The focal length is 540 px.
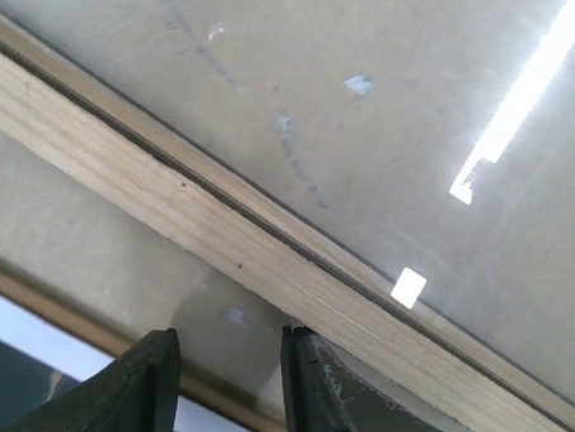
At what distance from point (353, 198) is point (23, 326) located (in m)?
0.097

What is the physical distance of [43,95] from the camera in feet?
0.427

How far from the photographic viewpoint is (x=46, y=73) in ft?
0.432

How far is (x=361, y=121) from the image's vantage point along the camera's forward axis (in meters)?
0.143

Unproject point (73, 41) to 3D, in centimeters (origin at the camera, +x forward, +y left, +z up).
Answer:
(13.1, 5.2, 4.2)

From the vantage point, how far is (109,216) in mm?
143

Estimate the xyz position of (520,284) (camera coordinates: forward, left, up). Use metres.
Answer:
(0.159, -0.067, -0.020)

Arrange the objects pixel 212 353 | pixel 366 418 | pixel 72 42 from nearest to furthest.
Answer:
pixel 366 418
pixel 72 42
pixel 212 353

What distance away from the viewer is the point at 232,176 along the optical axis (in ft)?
0.467

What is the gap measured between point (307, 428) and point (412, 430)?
30 mm

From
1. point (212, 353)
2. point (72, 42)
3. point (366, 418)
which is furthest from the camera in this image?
point (212, 353)

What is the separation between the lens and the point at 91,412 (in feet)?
0.274

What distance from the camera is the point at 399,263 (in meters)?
0.153

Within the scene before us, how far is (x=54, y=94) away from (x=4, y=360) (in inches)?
2.98

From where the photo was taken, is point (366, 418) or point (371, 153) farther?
point (371, 153)

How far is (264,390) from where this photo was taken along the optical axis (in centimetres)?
16.0

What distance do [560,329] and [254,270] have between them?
0.095m

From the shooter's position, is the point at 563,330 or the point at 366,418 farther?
the point at 563,330

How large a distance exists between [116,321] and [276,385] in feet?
0.167

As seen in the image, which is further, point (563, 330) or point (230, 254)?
point (563, 330)

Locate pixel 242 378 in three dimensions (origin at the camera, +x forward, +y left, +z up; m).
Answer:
(0.158, 0.013, -0.048)

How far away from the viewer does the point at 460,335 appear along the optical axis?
160mm

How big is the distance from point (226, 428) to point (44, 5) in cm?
12.4
